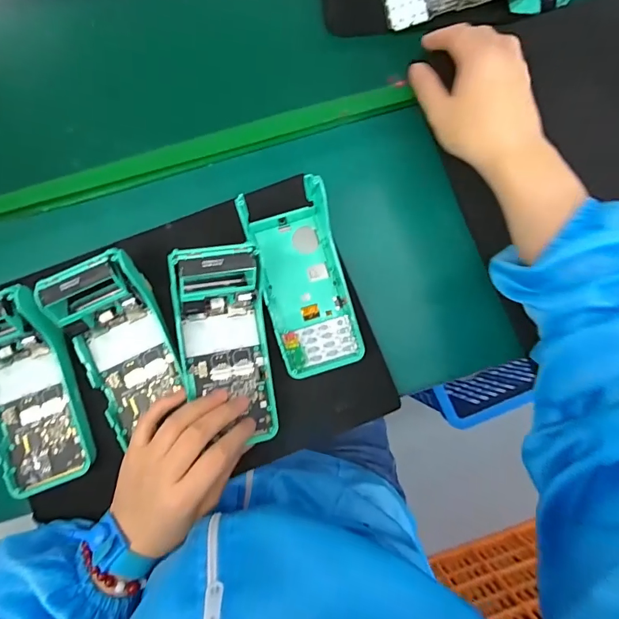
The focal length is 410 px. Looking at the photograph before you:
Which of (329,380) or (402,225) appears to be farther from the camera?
(402,225)

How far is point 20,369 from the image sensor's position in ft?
1.226

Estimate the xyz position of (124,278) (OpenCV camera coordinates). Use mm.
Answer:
(-161, -28, 343)

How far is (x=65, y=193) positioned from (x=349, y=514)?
0.436 m

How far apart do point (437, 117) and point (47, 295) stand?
0.358m

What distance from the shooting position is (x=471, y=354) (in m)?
0.429

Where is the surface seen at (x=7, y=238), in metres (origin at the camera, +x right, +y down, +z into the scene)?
(-0.315, -0.074, 0.399)

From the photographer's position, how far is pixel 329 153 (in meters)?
0.429

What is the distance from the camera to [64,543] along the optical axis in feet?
1.168

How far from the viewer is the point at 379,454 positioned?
0.555 m

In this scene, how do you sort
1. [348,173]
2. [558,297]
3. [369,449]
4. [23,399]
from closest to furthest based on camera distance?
[558,297] → [23,399] → [348,173] → [369,449]

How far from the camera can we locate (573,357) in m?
0.305

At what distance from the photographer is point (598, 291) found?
0.282 m

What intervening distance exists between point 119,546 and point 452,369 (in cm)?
33.8

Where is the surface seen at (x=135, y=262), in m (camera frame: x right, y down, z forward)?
(-0.163, -0.045, 0.369)

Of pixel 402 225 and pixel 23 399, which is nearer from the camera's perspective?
pixel 23 399

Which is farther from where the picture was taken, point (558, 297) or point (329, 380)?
point (329, 380)

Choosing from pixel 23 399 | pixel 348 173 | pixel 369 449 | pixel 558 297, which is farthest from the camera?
pixel 369 449

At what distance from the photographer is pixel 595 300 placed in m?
0.284

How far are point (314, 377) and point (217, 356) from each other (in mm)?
90

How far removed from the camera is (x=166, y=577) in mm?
268

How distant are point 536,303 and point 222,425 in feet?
0.861

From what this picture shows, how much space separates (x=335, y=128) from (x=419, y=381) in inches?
10.95
